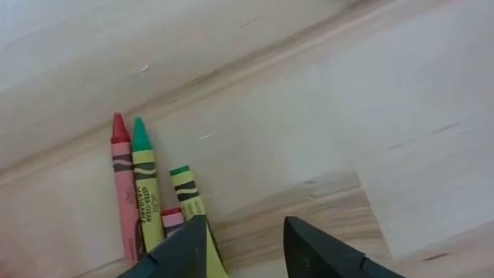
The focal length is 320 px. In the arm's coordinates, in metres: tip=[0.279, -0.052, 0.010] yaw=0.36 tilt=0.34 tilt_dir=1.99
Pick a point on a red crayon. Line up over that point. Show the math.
Red crayon: pixel (120, 140)
Going straight down, the gripper lands at: (243, 220)
Offset right in the picture ≈ -0.050 m
Offset up in the picture ≈ 0.033 m
Picture right, in the arm's axes = (cos(yaw), sin(yaw)) = (cos(0.36), sin(0.36)) = (0.936, 0.352)
Picture up, in the arm's axes = (-sin(yaw), cos(yaw)) = (-0.352, 0.936)
Move = offset right * picture right + offset up * picture up = -0.050 * (0.936, 0.352) + 0.033 * (-0.352, 0.936) = (-0.058, 0.013) m
Target = tip + move = (0.279, -0.052) + (-0.058, 0.013) = (0.221, -0.039) m
Distance to move = sqrt((-0.058)^2 + 0.013^2) = 0.059 m
Already lined up (within 0.02 m)? 0.059 >= 0.02, so no
